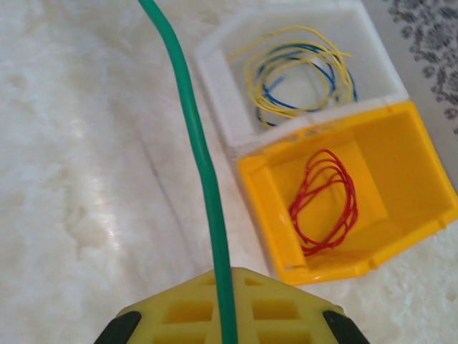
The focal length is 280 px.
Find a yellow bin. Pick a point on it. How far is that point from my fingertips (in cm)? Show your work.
Where the fingertips would meet: pixel (231, 281), depth: about 9.3 cm
Yellow bin: pixel (406, 196), depth: about 29.8 cm
Forward = object depth - fingertip depth = 29.8 - 9.3 = 20.5 cm
Right of the fingertips: about 18.8 cm
Down from the fingertips: about -1.2 cm
Straight-line distance = sqrt(forward^2 + right^2 + down^2) = sqrt(20.5^2 + 18.8^2 + (-1.2)^2) = 27.8 cm
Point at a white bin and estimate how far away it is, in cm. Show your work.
Position in the image: (344, 21)
Edge pixels: (207, 96), (378, 36)
Apparent size = sqrt((378 - 207)^2 + (96 - 36)^2) = 181 px
True size: about 18.7 cm
Distance = focal length * true size / apparent size = 280 * 18.7 / 181 = 28.9 cm
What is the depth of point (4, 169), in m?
0.229
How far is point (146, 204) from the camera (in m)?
0.255
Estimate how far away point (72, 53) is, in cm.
27.1
